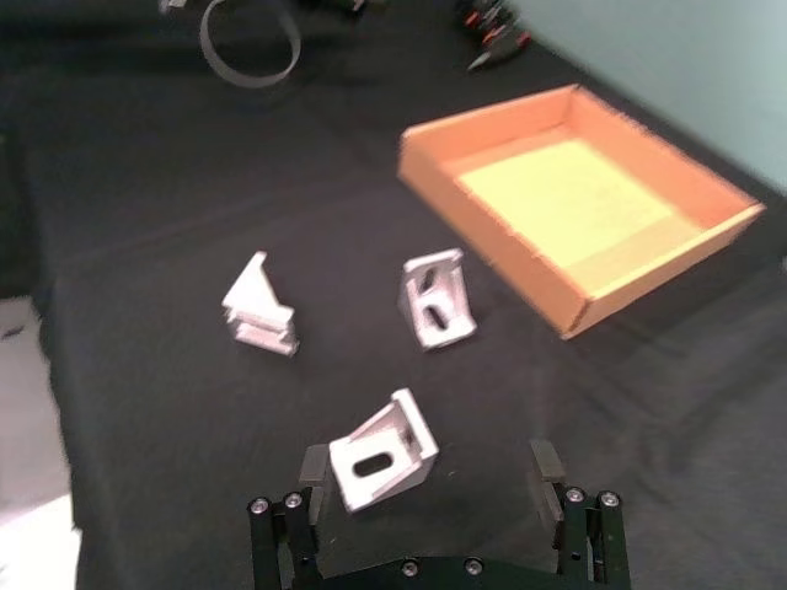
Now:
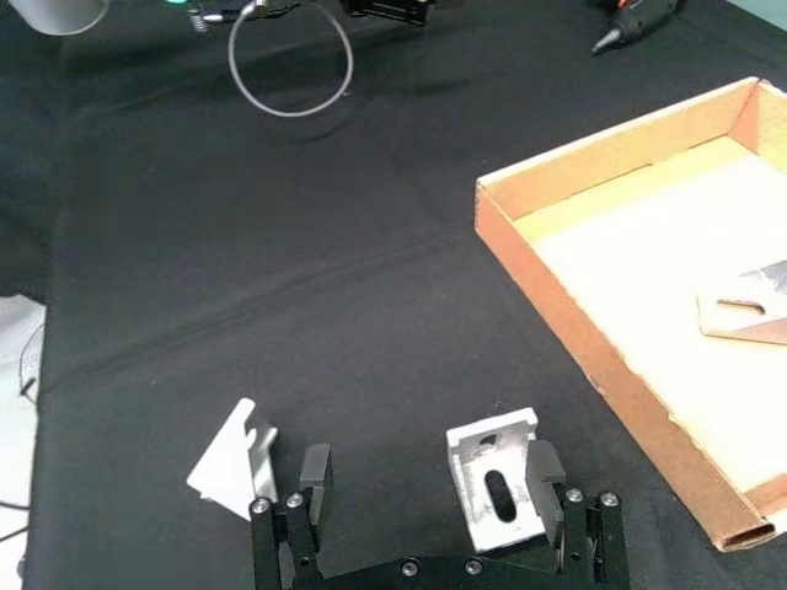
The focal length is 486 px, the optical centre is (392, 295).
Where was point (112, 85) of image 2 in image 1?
[58, 52]
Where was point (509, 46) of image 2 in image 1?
[408, 59]
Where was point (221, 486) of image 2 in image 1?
[254, 301]
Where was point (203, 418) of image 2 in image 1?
[208, 289]
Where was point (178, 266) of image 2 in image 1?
[162, 191]
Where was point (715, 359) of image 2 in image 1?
[559, 247]
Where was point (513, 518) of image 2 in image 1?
[447, 329]
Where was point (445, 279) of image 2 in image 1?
[382, 202]
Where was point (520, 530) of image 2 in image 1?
[453, 334]
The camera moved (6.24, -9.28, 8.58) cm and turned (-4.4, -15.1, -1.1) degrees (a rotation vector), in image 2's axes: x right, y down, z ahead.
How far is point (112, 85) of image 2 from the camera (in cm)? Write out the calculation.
Same point in image 1: (58, 52)
Lens distortion: small
Without the rotation = (58, 52) rotated by (4.4, 15.1, 1.1) degrees = (216, 34)
Disparity in x = 216 - 112 = 104 px
Pixels from centre = 216 - 392 = -176 px
Depth = (focal length × move right - pixels from centre × move ahead) / disparity = (486 × 6.24 - (-176) × 8.58) / 104 = (3032.64 - (-1510.08)) / 104 = 4542.72 / 104 = 43.7 cm
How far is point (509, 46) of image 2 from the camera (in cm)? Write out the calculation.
Same point in image 1: (408, 59)
Lens distortion: small
Without the rotation = (408, 59) rotated by (4.4, 15.1, 1.1) degrees = (550, 0)
Disparity in y = 0 - 46 = -46 px
Pixels from centre = 0 - 295 = -295 px
Depth = (focal length × move down - pixels from centre × move ahead) / disparity = (486 × (-9.28) - (-295) × 8.58) / (-46) = (-4510.08 - (-2531.1)) / (-46) = -1978.98 / (-46) = 43.0 cm
